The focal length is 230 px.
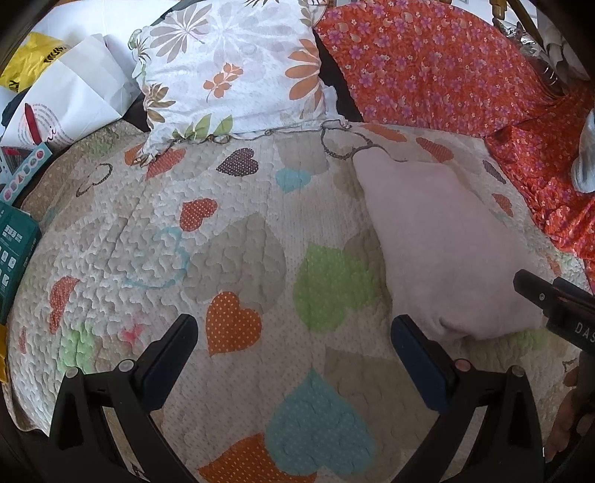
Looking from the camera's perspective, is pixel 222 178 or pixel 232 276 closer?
pixel 232 276

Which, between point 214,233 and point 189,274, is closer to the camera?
point 189,274

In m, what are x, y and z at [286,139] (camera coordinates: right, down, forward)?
(-0.014, -0.201, 0.385)

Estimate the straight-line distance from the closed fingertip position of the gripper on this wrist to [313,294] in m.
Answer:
0.082

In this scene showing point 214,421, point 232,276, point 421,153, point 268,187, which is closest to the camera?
point 214,421

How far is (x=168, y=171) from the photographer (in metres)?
0.348

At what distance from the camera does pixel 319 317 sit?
196 millimetres

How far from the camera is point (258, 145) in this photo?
37.8 cm

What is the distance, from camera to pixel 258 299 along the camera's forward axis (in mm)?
210

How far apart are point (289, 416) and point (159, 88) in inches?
23.38

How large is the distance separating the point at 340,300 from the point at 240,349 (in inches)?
3.93

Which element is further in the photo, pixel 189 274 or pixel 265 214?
pixel 265 214

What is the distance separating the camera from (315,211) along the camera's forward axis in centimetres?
27.8

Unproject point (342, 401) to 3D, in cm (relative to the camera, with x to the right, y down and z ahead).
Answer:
(3.8, 12.0, 14.9)

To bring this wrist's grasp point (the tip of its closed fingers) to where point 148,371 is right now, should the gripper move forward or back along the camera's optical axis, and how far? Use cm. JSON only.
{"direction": "back", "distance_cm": 7.1}

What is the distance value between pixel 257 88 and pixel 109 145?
47.7 cm

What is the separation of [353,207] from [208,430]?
0.940ft

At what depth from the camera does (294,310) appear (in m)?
0.202

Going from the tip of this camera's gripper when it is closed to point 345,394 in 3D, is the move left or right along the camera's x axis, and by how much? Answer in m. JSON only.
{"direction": "right", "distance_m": 0.041}

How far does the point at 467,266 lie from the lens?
16.3cm

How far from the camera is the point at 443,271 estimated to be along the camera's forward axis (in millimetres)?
160

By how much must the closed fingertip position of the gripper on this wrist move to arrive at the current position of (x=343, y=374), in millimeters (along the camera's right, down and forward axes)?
(40, 67, 33)

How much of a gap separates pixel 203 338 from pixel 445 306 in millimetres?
208

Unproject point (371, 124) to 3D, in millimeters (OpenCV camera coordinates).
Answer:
(174, -283, 443)

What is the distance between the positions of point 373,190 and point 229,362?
0.229 meters

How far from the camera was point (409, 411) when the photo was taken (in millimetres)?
135

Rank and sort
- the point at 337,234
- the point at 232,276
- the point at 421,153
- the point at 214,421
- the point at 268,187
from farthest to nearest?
the point at 421,153, the point at 268,187, the point at 337,234, the point at 232,276, the point at 214,421
